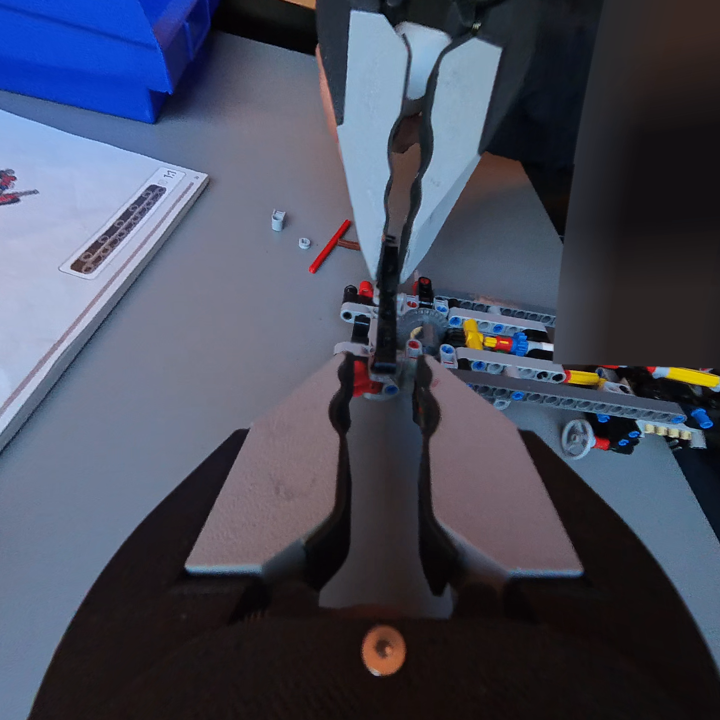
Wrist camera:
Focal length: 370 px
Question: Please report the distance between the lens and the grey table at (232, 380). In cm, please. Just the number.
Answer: 19.4

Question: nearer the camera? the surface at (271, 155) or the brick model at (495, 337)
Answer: brick model at (495, 337)

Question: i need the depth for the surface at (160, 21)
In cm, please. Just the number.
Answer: 29.6

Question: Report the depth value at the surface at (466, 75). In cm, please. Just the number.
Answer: 16.4

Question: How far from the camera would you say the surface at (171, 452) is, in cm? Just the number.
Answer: 16.7

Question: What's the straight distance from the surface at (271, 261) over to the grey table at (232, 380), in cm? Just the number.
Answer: 9.2

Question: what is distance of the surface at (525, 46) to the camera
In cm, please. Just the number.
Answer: 16.3

